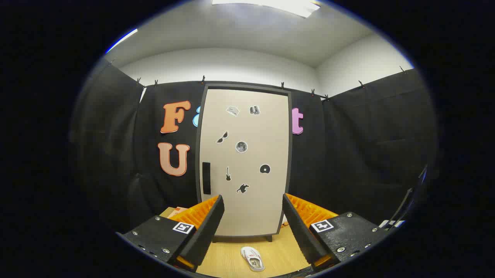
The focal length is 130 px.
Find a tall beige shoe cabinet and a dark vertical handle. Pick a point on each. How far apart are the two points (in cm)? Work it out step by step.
Tall beige shoe cabinet: at (244, 162), depth ≈ 46.8 cm
Dark vertical handle: at (207, 178), depth ≈ 44.0 cm
Offset across the image ≈ 15.6 cm
Depth offset = 46.8 - 44.0 = 2.8 cm
Distance = √(offset across the image² + depth offset²) = √(15.6² + 2.8²) = 15.8 cm
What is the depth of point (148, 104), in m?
0.87
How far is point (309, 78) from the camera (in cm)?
145.3
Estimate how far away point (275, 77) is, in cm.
133.9
